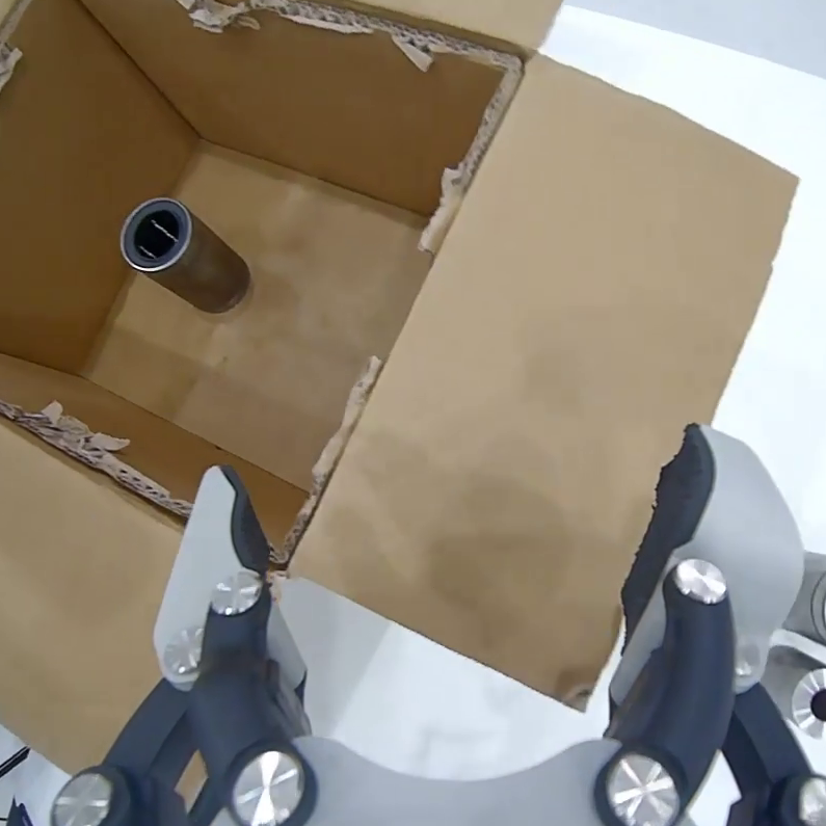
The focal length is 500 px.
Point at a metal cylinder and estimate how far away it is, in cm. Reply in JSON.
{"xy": [168, 243], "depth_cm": 33.1}
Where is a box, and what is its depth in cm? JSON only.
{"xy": [548, 255], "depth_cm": 18.8}
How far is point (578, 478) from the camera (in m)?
0.18
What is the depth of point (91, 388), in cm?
35.8
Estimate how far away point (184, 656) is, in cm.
8.0
